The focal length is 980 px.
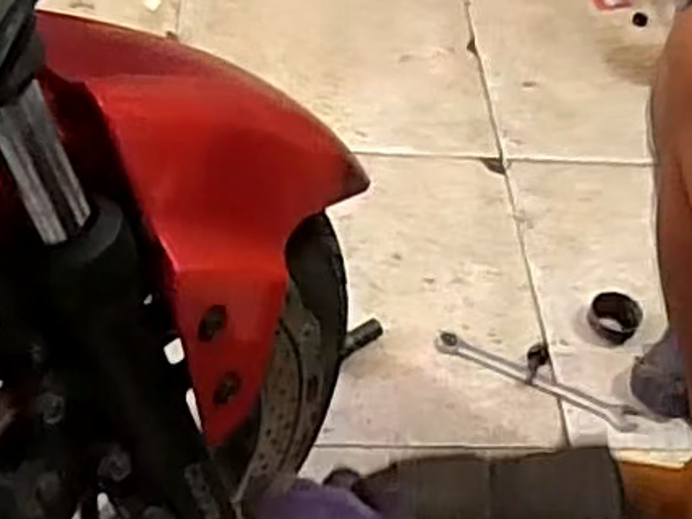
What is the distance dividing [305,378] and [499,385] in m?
0.330

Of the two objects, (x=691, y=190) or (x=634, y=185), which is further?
(x=634, y=185)

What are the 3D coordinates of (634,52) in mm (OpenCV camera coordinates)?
(397, -284, 1349)

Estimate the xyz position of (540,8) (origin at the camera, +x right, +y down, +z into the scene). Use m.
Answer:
(0.277, -0.357, 1.397)

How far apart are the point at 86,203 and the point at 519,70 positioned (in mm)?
960

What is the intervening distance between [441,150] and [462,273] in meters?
0.199

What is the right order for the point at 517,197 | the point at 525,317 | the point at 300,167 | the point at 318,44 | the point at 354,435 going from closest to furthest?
1. the point at 300,167
2. the point at 354,435
3. the point at 525,317
4. the point at 517,197
5. the point at 318,44

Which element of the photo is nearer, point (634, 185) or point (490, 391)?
point (490, 391)

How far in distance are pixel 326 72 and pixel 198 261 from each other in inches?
31.33

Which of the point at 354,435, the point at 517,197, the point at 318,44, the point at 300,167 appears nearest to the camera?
the point at 300,167

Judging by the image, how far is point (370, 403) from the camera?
3.012 ft

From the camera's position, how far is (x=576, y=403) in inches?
36.58

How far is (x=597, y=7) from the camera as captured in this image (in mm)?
1416

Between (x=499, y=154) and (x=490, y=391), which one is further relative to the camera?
(x=499, y=154)

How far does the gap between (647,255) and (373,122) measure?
355mm

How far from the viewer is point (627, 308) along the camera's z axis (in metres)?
1.003

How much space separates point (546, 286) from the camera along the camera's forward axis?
1043 millimetres

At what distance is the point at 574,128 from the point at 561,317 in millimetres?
324

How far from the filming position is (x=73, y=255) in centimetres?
42.7

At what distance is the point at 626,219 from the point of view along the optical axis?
111.3 cm

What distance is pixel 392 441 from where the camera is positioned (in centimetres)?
89.0

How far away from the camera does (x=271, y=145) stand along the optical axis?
525mm

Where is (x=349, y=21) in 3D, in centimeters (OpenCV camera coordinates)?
(0.4, -32.4, 133.7)
